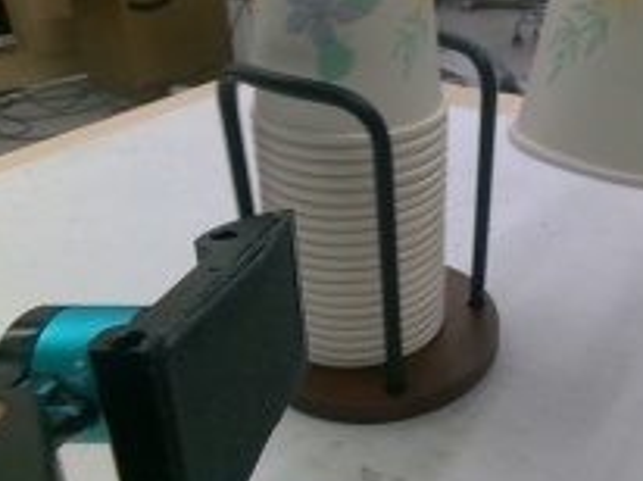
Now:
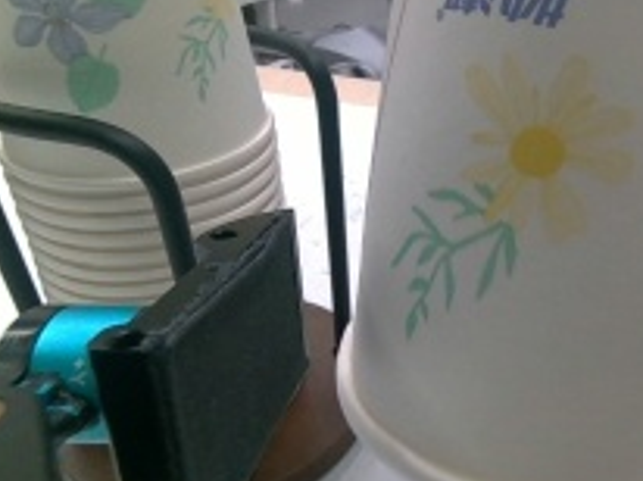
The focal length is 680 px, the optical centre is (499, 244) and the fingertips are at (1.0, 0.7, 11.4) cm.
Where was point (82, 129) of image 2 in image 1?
[328, 92]
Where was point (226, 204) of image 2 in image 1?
[414, 162]
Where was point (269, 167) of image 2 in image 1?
[441, 140]
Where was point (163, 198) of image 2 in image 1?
[380, 150]
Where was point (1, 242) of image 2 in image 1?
[242, 181]
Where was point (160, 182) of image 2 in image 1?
[379, 137]
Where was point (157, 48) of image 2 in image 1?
[382, 38]
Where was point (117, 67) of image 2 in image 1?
[353, 50]
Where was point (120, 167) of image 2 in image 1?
[352, 123]
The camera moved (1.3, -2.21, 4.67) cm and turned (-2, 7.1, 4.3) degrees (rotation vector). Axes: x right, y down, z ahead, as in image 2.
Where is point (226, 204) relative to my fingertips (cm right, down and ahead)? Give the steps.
Match in image 1: (414, 162)
Lens distortion: small
Corrected for the turn = (414, 162) rotated by (2, -7.1, -4.3) degrees = (319, 146)
Parallax in x = 319 − 226 = 93 px
Pixels from centre = 319 − 499 = -180 px
Depth = (focal length × move right − pixels from centre × move ahead) / parallax = (680 × 1.3 − (-180) × 4.67) / 93 = (884 − (-840.6)) / 93 = 1724.6 / 93 = 18.5 cm
Right of the camera = (x − centre x) × depth / focal length = (226 − 499) × 18.5 / 680 = -7.4 cm
Down from the camera = (y − centre y) × depth / focal length = (204 − 244) × 18.5 / 680 = -1.1 cm
From the fingertips = (right, down, depth) − fingertips = (-7.4, -1.1, 18.5) − (1.0, 0.7, 11.4) = (-8.4, -1.8, 7.1) cm
Between the fingers? no
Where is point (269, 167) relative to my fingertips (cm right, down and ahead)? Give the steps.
Match in image 1: (441, 140)
Lens distortion: small
Corrected for the turn = (441, 140) rotated by (2, -7.1, -4.3) degrees = (345, 121)
Parallax in x = 345 − 269 = 76 px
Pixels from centre = 345 − 499 = -154 px
Depth = (focal length × move right − pixels from centre × move ahead) / parallax = (680 × 1.3 − (-154) × 4.67) / 76 = (884 − (-719.18)) / 76 = 1603.18 / 76 = 21.1 cm
Right of the camera = (x − centre x) × depth / focal length = (269 − 499) × 21.1 / 680 = -7.1 cm
Down from the camera = (y − centre y) × depth / focal length = (167 − 244) × 21.1 / 680 = -2.4 cm
From the fingertips = (right, down, depth) − fingertips = (-7.1, -2.4, 21.1) − (1.0, 0.7, 11.4) = (-8.1, -3.1, 9.7) cm
Between the fingers? no
